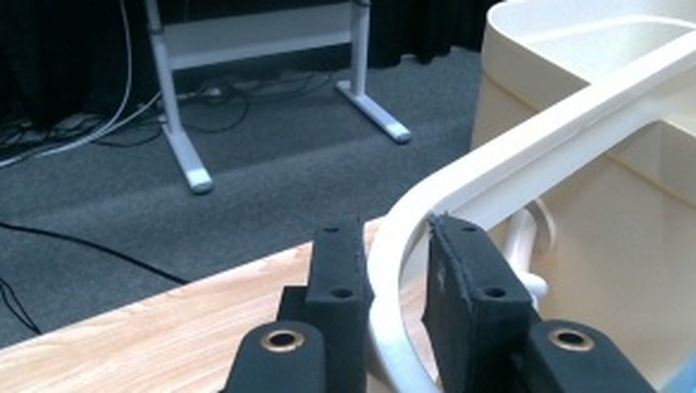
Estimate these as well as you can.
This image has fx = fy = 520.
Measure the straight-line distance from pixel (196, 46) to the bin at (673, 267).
approximately 5.8ft
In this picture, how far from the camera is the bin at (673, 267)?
approximately 0.7ft
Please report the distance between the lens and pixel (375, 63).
approximately 7.8ft
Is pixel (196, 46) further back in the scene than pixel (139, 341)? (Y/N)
Y
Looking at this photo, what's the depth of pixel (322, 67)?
approximately 7.6ft
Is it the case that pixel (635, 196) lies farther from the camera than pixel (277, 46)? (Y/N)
N
